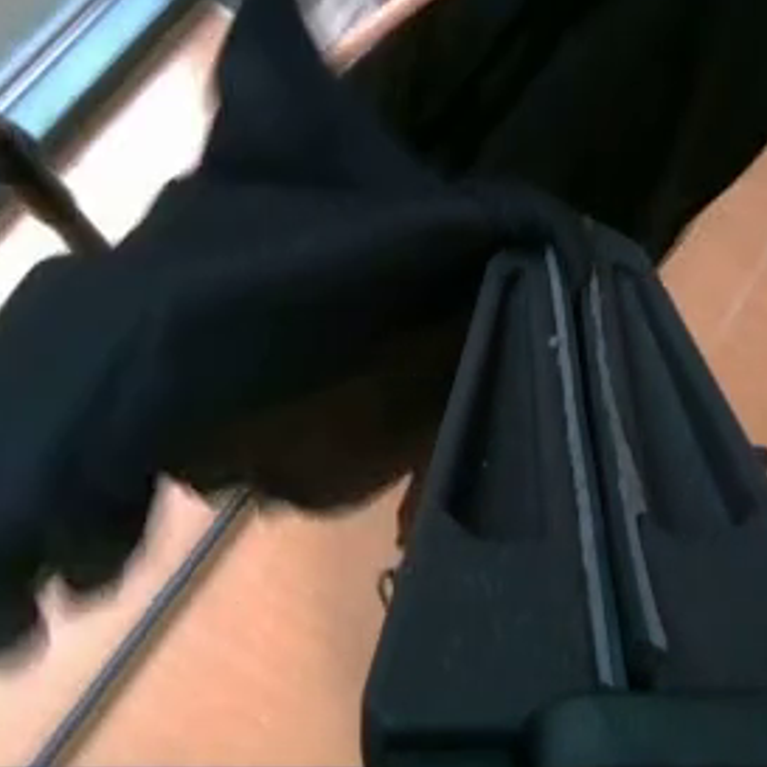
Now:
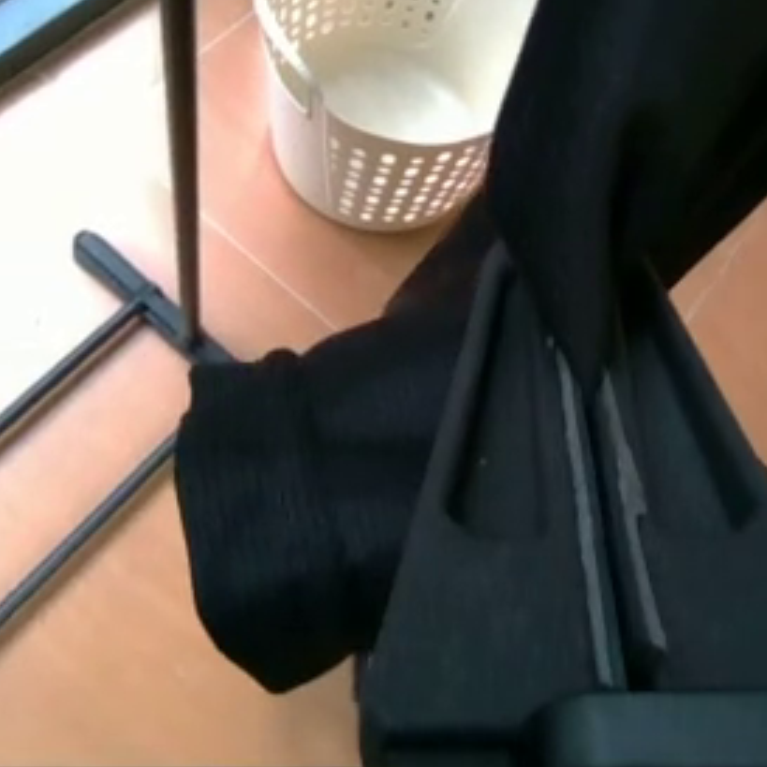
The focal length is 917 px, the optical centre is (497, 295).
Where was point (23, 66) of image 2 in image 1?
[46, 156]
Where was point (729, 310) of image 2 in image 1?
out of view
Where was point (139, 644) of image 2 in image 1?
[223, 699]
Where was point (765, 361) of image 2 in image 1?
out of view
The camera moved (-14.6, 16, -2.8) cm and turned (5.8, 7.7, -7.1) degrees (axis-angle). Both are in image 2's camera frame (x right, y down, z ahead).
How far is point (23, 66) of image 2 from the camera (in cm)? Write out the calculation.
Match in image 1: (46, 156)
Lens distortion: small
Without the rotation = (46, 156) rotated by (-5.8, -7.7, 7.1) degrees = (-94, 177)
Shift in x = -94 - 23 = -117 px
Pixels from centre = -94 - 497 = -591 px
Depth = (focal length * move right - pixels from centre * move ahead) / shift = (917 * (-14.6) - (-591) * (-2.8)) / (-117) = (-13388.2 - 1654.8) / (-117) = -15043 / (-117) = 128.6 cm
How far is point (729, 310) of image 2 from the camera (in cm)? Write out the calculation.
Match in image 1: out of view, so can't triangulate
Depth ≈ 148.8 cm
